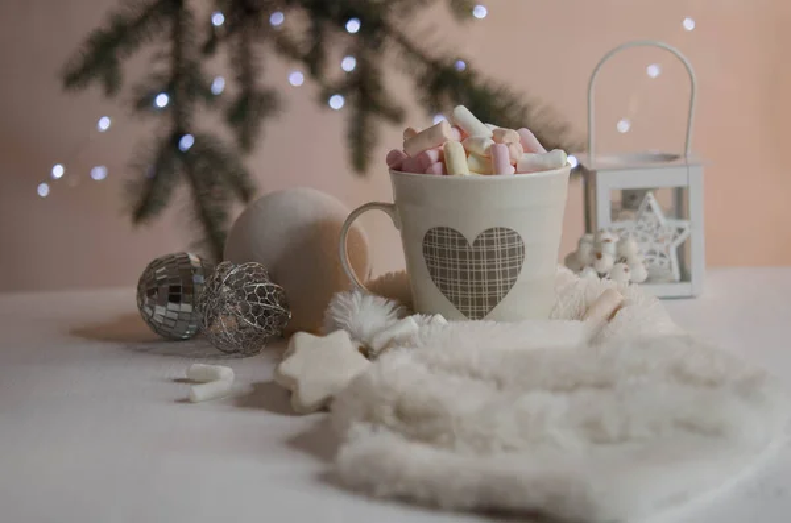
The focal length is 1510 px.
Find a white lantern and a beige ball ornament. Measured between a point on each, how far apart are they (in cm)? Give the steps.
White lantern: at (650, 199), depth ≈ 94.5 cm
Beige ball ornament: at (299, 249), depth ≈ 86.9 cm
Gap in the image plane ≈ 21.6 cm
Depth gap = 94.5 - 86.9 = 7.6 cm
Total distance = √(gap in the image plane² + depth gap²) = √(21.6² + 7.6²) = 22.9 cm
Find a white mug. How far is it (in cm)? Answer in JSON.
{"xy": [477, 241], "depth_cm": 78.8}
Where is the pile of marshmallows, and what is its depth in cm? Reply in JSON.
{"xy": [472, 149], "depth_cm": 79.8}
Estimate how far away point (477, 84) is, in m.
0.981
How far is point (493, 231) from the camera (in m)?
0.787
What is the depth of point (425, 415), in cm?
66.6
